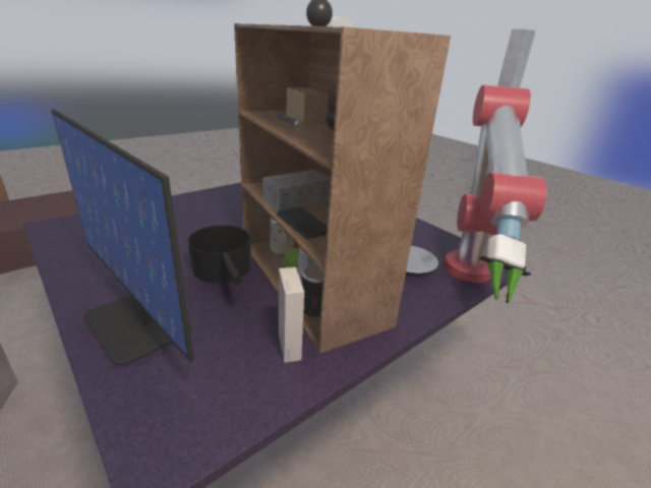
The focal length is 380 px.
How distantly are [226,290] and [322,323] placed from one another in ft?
1.124

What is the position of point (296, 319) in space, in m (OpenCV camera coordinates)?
(-0.058, 0.150, 0.763)

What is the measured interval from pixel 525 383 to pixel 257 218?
1322 millimetres

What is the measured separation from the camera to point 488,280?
3.740 ft

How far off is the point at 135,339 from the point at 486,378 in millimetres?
1411

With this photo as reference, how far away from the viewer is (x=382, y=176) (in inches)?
27.63

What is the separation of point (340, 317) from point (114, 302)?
557 millimetres

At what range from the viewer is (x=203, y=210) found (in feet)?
4.774

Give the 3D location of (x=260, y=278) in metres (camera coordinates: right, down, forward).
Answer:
(-0.182, 0.096, 1.084)

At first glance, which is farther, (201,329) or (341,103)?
(201,329)

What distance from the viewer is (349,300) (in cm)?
81.0

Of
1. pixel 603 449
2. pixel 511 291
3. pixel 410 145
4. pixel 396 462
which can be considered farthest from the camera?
pixel 603 449

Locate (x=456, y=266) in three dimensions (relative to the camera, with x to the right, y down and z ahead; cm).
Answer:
(38.7, 6.8, 113.6)

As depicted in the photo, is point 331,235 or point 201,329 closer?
point 331,235

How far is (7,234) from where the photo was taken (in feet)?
6.648

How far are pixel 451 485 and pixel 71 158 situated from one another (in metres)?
1.414

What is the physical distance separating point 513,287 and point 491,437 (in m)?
0.813

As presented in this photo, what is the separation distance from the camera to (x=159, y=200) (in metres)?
0.548

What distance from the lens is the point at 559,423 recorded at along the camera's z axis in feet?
4.800

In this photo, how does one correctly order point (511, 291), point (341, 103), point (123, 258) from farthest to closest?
point (511, 291)
point (123, 258)
point (341, 103)

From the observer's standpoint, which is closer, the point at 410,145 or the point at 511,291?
the point at 410,145

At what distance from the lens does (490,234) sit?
42.72 inches

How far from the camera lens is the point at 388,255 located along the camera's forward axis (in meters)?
0.805
